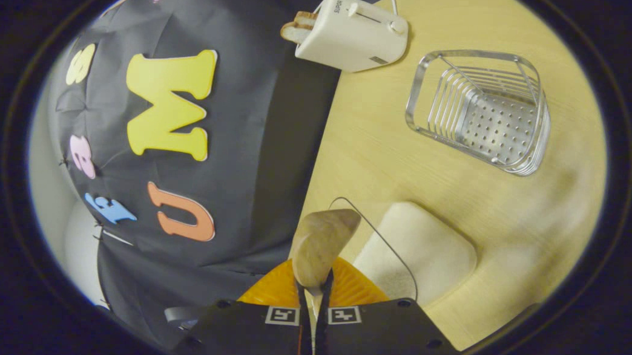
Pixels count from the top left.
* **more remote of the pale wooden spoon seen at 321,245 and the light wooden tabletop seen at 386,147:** the light wooden tabletop
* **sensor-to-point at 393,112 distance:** 33.2 cm
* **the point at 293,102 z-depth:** 50.6 cm
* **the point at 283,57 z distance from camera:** 41.2 cm
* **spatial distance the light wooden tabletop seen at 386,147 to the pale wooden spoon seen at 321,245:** 29.5 cm
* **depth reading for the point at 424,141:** 26.6 cm
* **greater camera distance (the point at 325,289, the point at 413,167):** the point at 413,167
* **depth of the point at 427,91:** 25.7 cm
